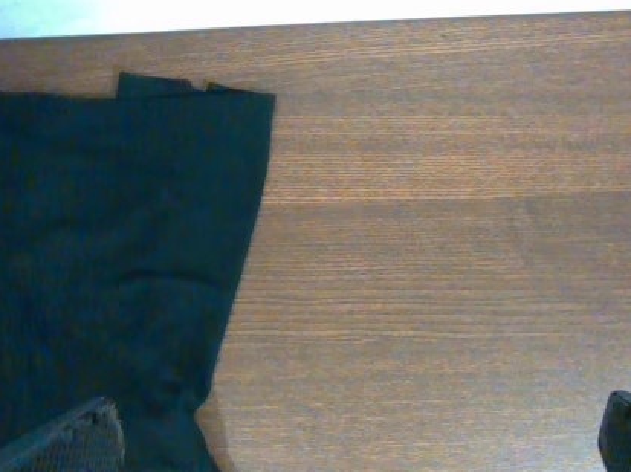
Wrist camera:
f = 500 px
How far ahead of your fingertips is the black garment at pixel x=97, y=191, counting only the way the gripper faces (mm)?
I'd say 285 mm.
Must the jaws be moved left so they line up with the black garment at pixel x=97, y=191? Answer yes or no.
yes
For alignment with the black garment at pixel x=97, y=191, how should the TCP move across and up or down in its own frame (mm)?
Move the gripper 205 mm left and 57 mm down.
